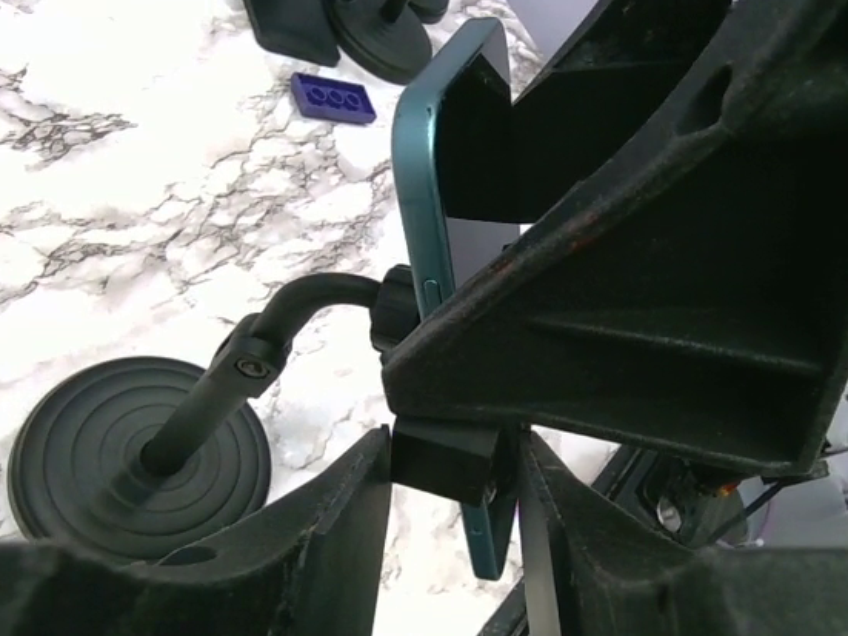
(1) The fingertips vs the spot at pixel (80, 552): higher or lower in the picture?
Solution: Higher.
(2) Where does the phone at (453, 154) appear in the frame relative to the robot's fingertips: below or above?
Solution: Above.
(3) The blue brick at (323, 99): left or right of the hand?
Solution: Left.
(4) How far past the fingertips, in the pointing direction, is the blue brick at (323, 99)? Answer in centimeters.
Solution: 37.2 centimeters.
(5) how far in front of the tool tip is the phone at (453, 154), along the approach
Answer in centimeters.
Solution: 2.5 centimeters.
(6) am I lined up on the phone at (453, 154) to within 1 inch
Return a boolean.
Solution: False
